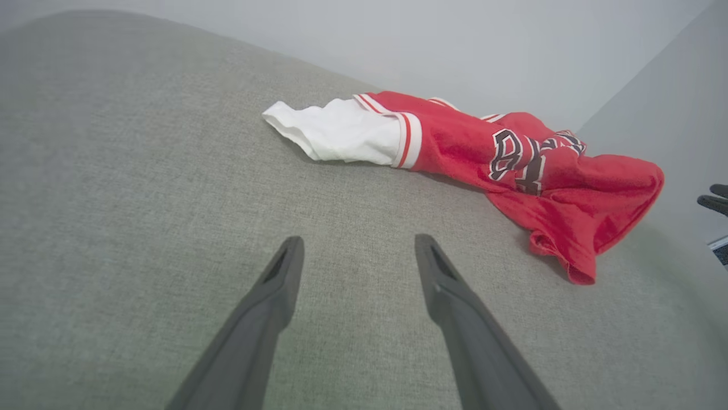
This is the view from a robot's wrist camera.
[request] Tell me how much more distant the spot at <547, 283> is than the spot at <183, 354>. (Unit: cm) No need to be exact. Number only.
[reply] 10
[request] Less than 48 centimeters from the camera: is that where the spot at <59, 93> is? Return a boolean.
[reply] true
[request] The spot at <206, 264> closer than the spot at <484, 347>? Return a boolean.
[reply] false
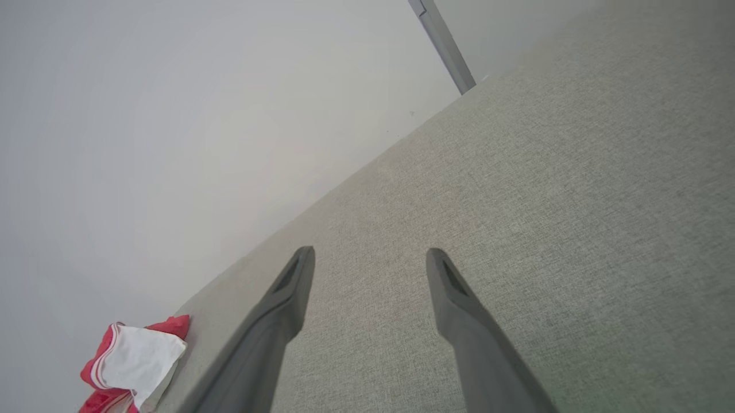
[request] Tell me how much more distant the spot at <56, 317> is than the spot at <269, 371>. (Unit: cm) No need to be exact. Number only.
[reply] 85
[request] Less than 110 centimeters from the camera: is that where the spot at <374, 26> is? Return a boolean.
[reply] true
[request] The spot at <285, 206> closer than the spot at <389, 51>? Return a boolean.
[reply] false
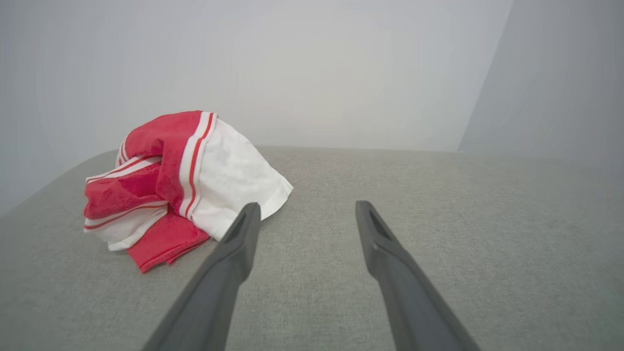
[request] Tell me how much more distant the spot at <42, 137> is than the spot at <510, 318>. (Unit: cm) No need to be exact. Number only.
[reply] 41
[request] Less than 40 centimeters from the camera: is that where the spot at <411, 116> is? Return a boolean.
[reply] false
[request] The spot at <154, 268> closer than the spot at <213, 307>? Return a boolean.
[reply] false
